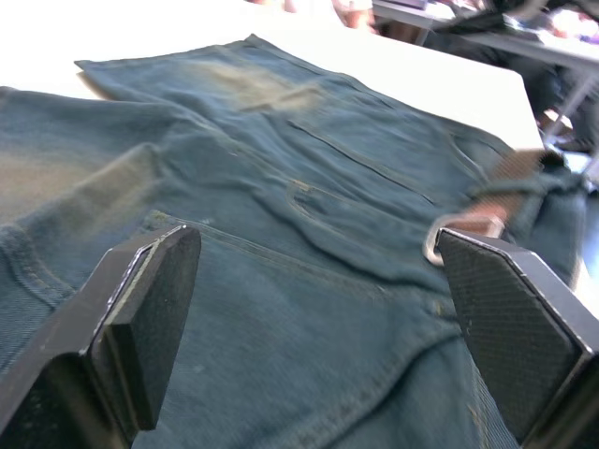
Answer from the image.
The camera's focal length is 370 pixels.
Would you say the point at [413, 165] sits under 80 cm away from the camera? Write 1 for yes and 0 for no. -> 1
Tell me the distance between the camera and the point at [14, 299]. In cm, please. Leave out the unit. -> 19.8
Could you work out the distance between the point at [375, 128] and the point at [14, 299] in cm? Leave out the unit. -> 35.4
